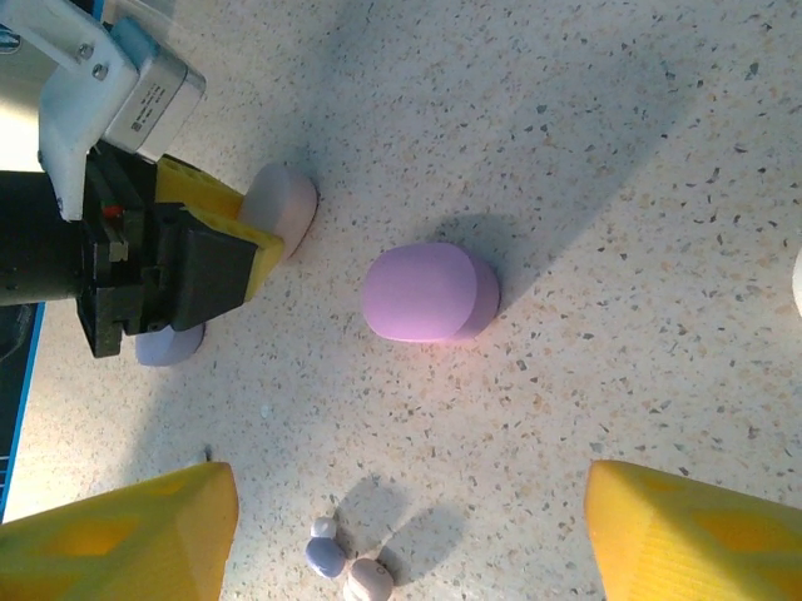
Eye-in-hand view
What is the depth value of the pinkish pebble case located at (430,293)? 194 millimetres or so.
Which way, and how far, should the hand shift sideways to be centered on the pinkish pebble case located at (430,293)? Best guess: 9 millimetres right.
